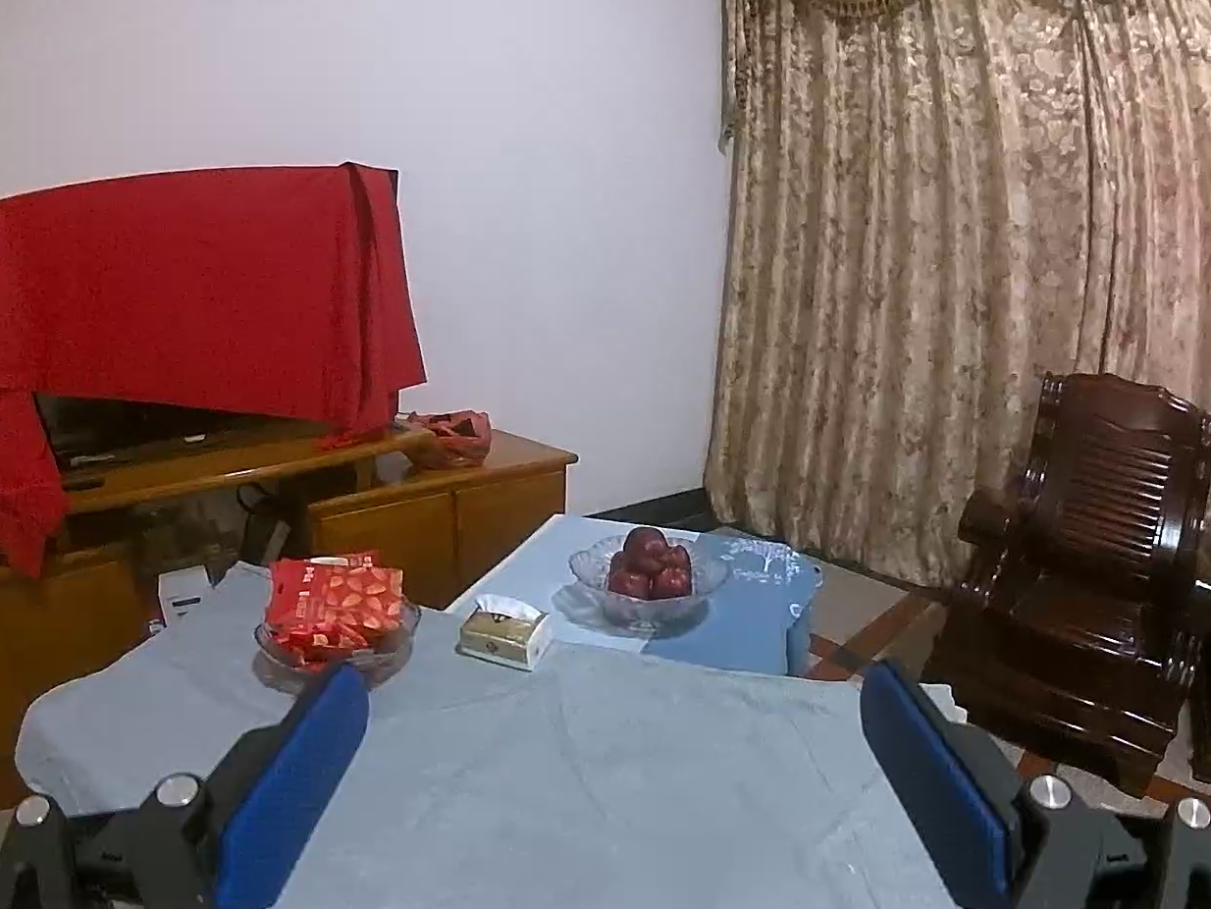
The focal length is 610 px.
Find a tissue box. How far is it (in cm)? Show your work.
Location: (509, 634)
Opposite edges: (464, 620), (549, 643)
Size in pixels = √((549 - 464)² + (643 - 620)²) = 88 px
True size ≈ 13.5 cm
Depth = focal length × true size / size in pixels = 610 × 13.5 / 88 = 93.6 cm
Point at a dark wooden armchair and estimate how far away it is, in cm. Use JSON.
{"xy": [1081, 608], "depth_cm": 134.8}
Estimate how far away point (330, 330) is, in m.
1.347
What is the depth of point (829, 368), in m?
2.483
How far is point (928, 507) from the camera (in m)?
2.274
